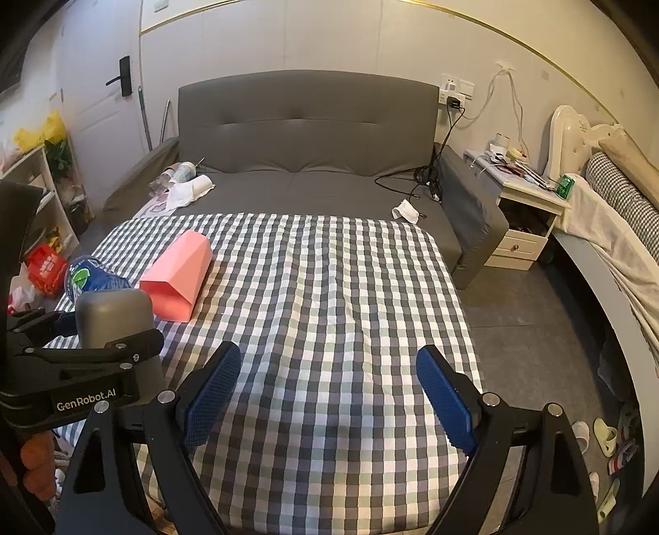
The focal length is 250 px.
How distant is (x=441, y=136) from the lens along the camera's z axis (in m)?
0.956

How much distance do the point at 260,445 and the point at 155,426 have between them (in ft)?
0.471

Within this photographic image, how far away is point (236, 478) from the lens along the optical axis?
140mm

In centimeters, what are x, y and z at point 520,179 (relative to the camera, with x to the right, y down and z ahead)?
(82.1, -41.8, 80.9)

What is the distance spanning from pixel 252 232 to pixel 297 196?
21.33 inches

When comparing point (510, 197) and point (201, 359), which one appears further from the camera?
point (510, 197)

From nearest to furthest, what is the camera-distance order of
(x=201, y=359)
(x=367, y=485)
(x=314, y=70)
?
1. (x=367, y=485)
2. (x=201, y=359)
3. (x=314, y=70)

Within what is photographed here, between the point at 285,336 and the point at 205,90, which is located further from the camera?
the point at 205,90

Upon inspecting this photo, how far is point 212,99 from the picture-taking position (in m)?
0.819

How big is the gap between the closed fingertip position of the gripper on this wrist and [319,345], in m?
0.111

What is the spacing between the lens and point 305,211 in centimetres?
78.4

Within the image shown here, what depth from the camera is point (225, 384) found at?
3.60 inches

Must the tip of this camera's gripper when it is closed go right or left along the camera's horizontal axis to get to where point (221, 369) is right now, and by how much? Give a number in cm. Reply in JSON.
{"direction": "left", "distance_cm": 4.4}

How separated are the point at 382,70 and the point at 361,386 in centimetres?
116.3

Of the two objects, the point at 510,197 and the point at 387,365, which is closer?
the point at 387,365

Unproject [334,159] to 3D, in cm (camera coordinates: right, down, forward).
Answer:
(2.0, -48.6, 98.2)

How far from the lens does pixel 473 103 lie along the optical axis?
2.783 ft

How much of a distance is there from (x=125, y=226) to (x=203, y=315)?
0.318 metres

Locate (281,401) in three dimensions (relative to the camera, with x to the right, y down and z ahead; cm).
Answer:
(-4.1, 10.5, 19.3)

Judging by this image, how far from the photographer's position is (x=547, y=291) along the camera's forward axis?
1006 millimetres

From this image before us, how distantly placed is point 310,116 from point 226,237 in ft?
2.631

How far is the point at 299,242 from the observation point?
338mm

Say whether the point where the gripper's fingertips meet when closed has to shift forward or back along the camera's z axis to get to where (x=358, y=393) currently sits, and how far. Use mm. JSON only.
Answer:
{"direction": "forward", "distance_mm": 71}

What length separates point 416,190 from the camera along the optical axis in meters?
0.934

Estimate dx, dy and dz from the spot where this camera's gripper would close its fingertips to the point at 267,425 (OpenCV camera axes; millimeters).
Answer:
(-51, 84, 47)

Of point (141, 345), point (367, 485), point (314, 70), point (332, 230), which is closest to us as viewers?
point (141, 345)

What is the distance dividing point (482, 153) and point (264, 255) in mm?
1250
